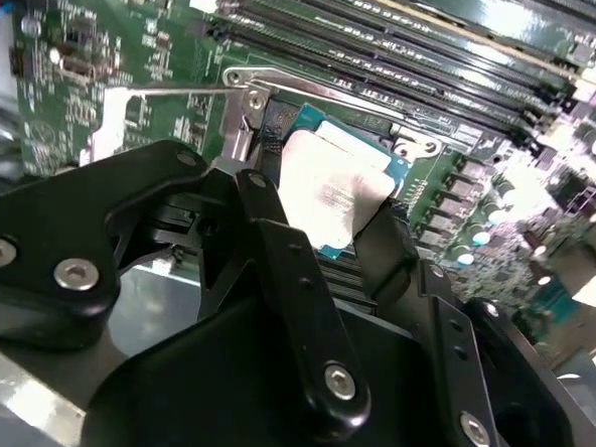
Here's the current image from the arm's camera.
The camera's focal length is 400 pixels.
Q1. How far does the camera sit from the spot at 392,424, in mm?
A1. 68

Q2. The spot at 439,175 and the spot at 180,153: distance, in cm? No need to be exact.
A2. 13

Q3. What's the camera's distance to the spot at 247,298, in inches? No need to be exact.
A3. 3

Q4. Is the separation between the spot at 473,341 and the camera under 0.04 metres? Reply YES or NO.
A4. NO.

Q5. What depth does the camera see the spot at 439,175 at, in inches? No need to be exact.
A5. 8

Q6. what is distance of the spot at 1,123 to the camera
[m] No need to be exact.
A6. 0.21

